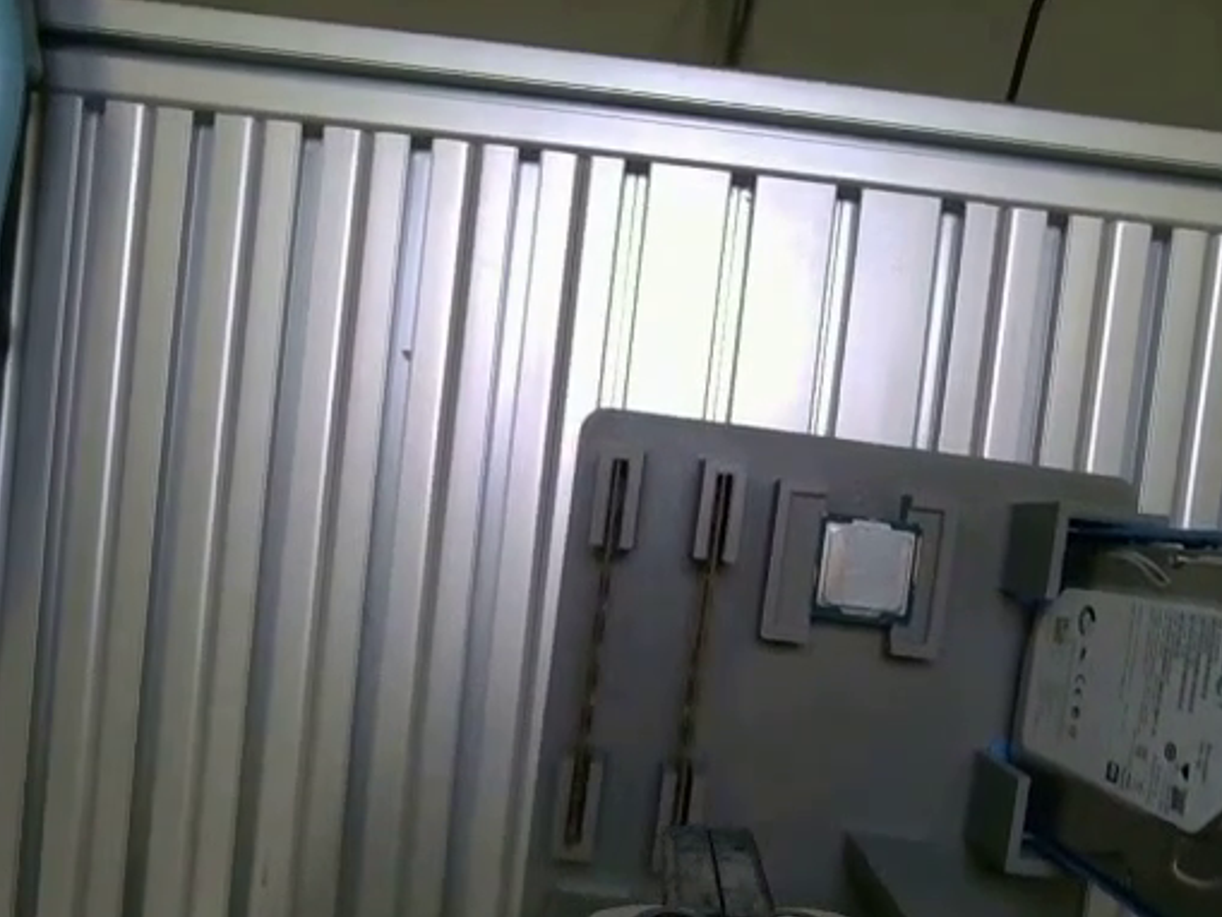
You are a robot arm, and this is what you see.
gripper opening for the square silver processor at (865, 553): 0.03 m.
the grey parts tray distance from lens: 0.35 m.
